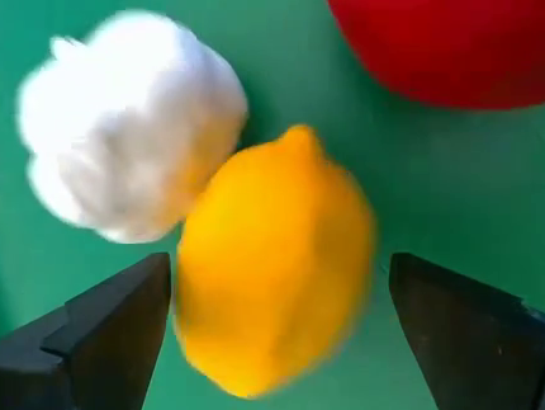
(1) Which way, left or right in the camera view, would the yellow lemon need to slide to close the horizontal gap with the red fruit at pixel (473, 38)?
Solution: Right.
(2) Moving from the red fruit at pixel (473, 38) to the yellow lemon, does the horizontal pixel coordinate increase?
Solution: No.
